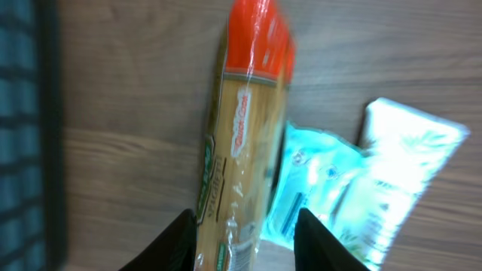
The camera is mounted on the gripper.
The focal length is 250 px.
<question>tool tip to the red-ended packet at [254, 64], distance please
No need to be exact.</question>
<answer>0.12 meters</answer>
